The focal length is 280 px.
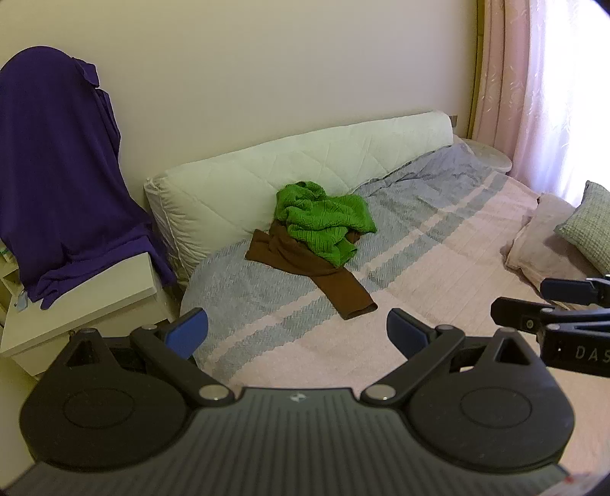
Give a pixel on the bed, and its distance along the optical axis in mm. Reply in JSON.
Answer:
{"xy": [439, 267], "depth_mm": 791}

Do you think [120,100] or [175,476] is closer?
[175,476]

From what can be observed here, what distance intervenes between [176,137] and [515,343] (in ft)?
2.99

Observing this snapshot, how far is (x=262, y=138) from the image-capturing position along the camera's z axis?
0.94 m

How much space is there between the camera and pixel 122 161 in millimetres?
705

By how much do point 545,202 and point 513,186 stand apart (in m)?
0.42

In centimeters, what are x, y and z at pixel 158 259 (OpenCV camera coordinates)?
(-43.0, 3.0, 78.7)

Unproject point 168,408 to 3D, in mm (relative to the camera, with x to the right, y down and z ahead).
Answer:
(-31, 36, 53)

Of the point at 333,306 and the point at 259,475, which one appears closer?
the point at 259,475

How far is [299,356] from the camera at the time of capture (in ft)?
1.99

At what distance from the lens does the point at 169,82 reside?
661mm

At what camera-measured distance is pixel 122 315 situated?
2.157 ft

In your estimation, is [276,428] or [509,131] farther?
[509,131]

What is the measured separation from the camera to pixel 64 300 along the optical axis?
2.040 feet

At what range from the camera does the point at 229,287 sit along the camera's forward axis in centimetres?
77.6

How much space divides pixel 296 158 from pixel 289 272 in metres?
0.38

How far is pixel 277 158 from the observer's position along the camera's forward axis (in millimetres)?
886

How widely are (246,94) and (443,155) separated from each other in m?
0.94
